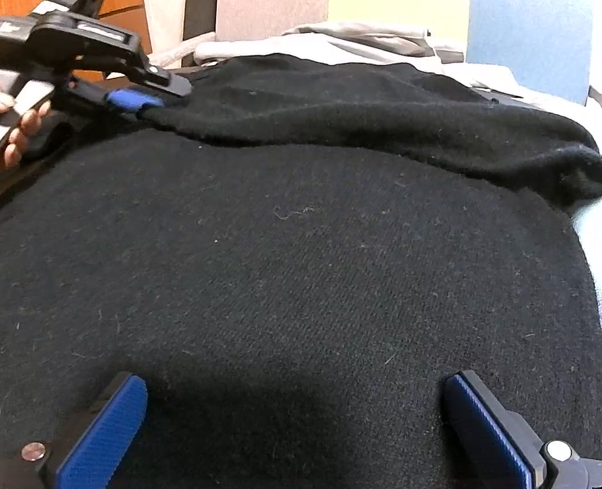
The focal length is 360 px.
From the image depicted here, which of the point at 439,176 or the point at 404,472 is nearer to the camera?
the point at 404,472

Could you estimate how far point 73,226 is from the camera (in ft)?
0.571

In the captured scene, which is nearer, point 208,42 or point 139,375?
point 139,375

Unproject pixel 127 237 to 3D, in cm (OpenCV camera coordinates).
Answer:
(-8.8, -0.5, 16.7)

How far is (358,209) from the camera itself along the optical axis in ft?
0.562

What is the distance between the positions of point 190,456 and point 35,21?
225mm

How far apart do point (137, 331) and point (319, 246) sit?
0.085 meters

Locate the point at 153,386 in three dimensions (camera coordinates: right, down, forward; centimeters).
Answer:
(-5.3, 5.0, 11.2)

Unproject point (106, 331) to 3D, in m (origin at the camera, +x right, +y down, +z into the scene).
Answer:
(-0.080, 0.035, 0.128)

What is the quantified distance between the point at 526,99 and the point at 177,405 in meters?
0.742

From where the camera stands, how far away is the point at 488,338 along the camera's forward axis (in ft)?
0.399

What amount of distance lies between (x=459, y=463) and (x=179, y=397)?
9.7 cm

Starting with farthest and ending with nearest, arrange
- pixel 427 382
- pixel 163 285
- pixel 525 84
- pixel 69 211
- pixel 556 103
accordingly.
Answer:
pixel 525 84, pixel 556 103, pixel 69 211, pixel 163 285, pixel 427 382

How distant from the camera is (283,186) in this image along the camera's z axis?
0.185 meters

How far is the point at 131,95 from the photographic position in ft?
0.747

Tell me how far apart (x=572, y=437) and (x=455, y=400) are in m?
0.055

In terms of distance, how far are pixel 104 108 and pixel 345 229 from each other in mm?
204

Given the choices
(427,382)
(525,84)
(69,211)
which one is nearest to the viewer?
(427,382)

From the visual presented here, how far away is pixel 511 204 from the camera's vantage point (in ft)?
0.586

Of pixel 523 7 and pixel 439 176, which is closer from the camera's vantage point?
pixel 439 176

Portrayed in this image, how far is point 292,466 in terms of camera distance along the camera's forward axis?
9.4 centimetres

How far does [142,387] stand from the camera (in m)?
0.105

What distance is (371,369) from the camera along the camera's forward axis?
116mm
